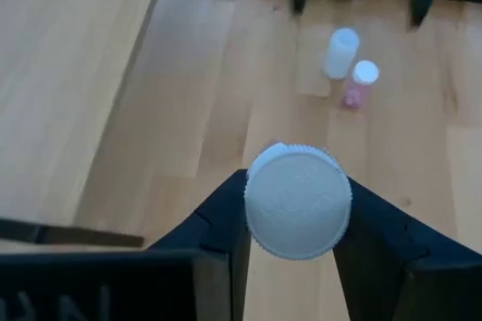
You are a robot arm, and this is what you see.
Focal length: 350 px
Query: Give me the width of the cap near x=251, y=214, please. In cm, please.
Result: 2.5cm
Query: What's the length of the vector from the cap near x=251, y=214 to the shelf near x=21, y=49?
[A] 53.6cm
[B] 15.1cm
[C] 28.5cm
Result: C
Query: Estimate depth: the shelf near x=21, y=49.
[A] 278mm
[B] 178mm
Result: A
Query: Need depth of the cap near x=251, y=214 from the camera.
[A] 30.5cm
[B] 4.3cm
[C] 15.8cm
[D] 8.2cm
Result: D
